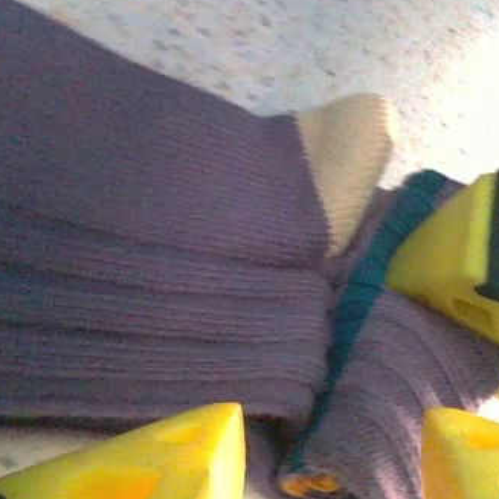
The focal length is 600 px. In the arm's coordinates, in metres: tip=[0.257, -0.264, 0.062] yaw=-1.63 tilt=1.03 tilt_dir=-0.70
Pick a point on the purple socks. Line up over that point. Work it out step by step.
Purple socks: at (64, 252)
Where the gripper would land: (162, 425)
Gap right in the image ~ -0.026 m
Gap up in the image ~ 0.034 m
Image right, in the arm's axes = (cos(yaw), sin(yaw)) = (cos(-1.63), sin(-1.63)) = (-0.059, -0.998)
Image up, in the arm's axes = (-sin(yaw), cos(yaw)) = (0.998, -0.059)
Move = gap right * image right + gap up * image up = -0.026 * (-0.059, -0.998) + 0.034 * (0.998, -0.059) = (0.035, 0.024) m
Goal = tip + move = (0.257, -0.264) + (0.035, 0.024) = (0.292, -0.240) m
Length of the move = sqrt(0.035**2 + 0.024**2) = 0.042 m
Lined up already (within 0.02 m)? 0.042 >= 0.02, so no
